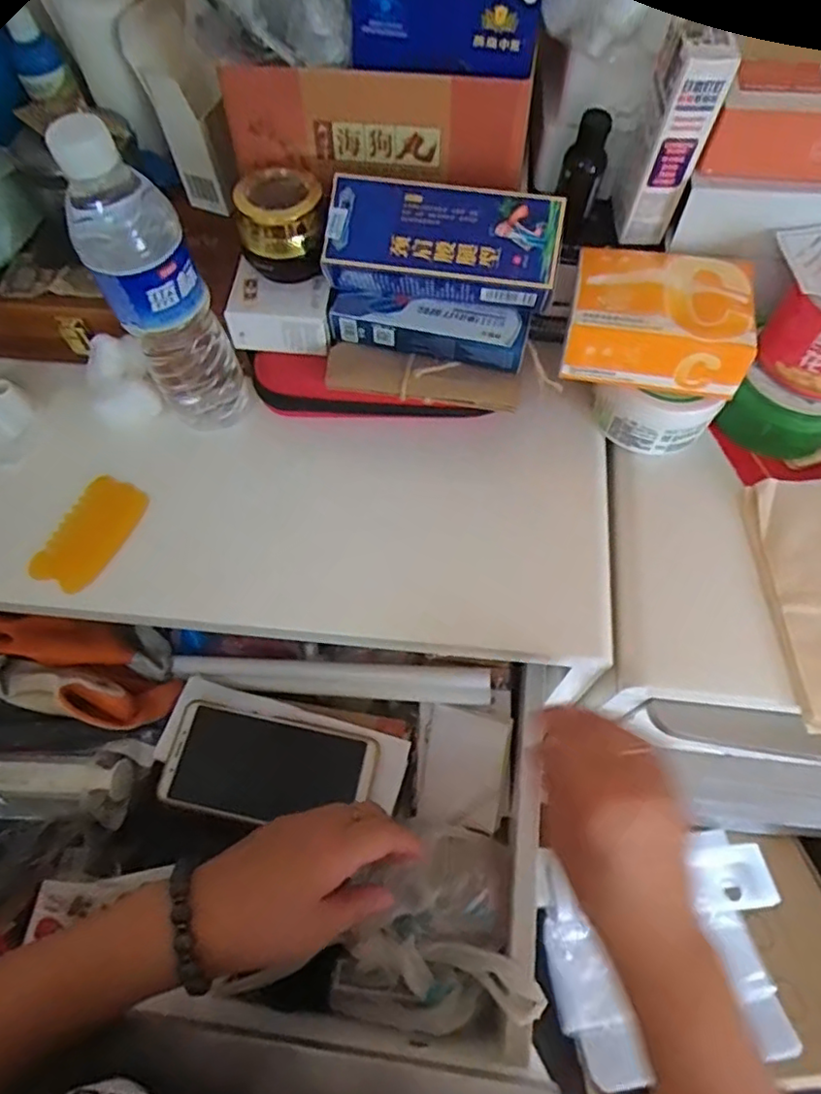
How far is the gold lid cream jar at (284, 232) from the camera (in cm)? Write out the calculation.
Endpoints: (278, 167), (279, 283)
Physical size ≈ 8.0 cm
Size in the image = sqrt((279 - 278)^2 + (283 - 167)^2) = 116 px
Focal length ≈ 620 px
Distance from the camera = focal length * physical size / size in the image = 620 * 8.0 / 116 = 42.8 cm
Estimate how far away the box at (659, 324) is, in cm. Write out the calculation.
Endpoints: (570, 310), (758, 335)
Physical size ≈ 13.0 cm
Size in the image = sqrt((758 - 570)^2 + (335 - 310)^2) = 190 px
Distance from the camera = focal length * physical size / size in the image = 620 * 13.0 / 190 = 42.4 cm
